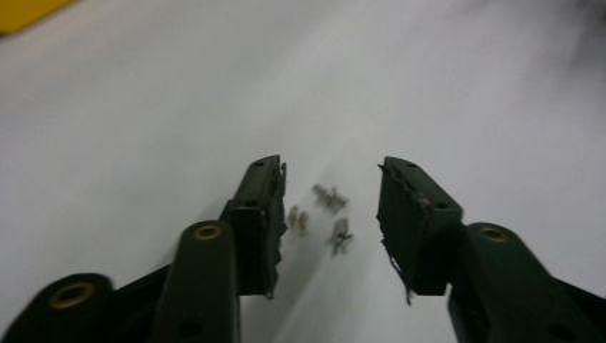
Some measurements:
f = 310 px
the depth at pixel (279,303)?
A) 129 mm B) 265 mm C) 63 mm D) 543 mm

A) 129 mm

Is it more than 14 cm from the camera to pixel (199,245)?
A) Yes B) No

B) No

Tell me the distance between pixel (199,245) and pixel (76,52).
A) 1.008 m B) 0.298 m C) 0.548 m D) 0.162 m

D) 0.162 m

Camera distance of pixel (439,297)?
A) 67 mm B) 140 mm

B) 140 mm

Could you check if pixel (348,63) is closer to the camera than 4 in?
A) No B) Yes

A) No

